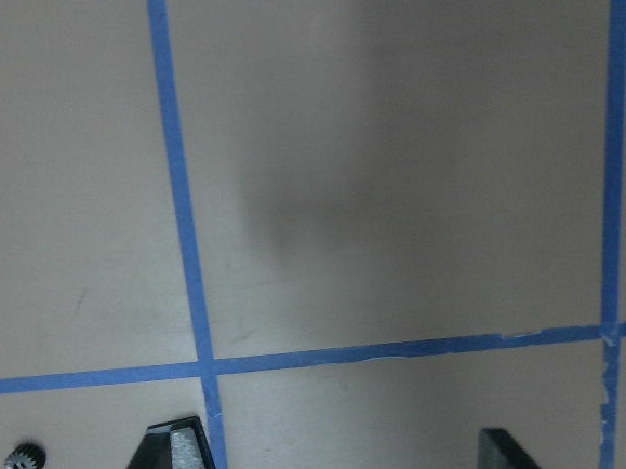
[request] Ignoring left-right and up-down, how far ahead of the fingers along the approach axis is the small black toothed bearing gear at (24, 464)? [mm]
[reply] 148
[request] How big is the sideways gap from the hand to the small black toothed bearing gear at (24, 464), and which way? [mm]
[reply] 179 to the left
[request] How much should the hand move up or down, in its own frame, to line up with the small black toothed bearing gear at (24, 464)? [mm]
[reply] 90 down
